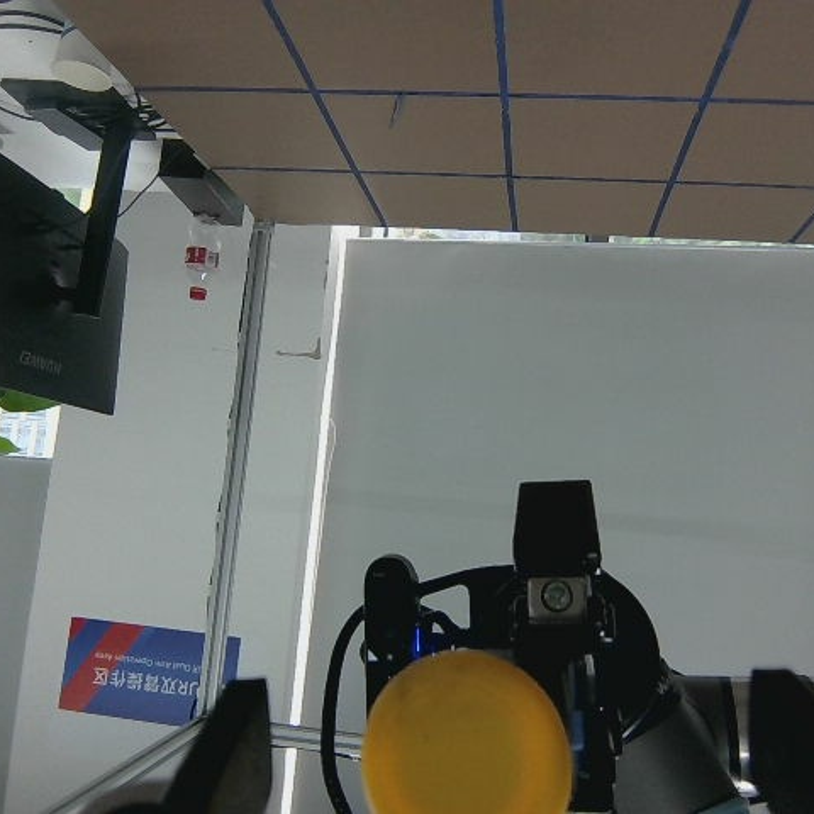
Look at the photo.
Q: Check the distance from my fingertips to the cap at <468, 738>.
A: about 0.012 m
